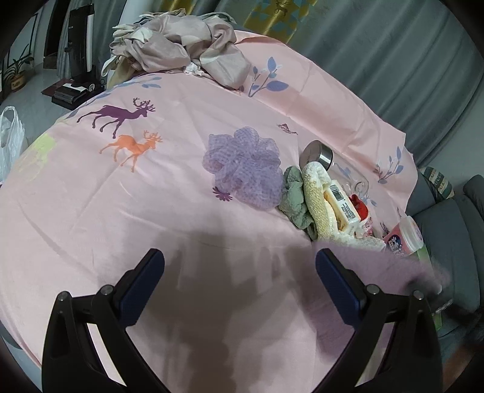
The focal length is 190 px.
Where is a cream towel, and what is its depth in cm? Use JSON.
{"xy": [318, 199], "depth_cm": 19.6}
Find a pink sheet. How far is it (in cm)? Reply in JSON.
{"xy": [151, 193], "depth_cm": 16.7}
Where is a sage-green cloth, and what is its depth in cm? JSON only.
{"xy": [295, 196], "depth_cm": 20.2}
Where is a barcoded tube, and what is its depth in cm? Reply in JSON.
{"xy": [341, 202], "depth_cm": 21.5}
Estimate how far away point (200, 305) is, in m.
0.128
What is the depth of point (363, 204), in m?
0.244
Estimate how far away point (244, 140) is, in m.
0.241
